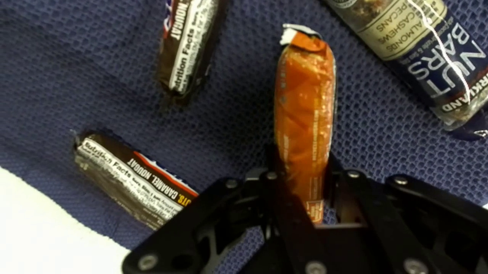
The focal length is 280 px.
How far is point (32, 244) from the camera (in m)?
0.233
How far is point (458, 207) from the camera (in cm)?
10.3
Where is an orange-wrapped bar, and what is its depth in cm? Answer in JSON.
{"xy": [304, 102], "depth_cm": 12.9}
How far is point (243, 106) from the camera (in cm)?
17.4
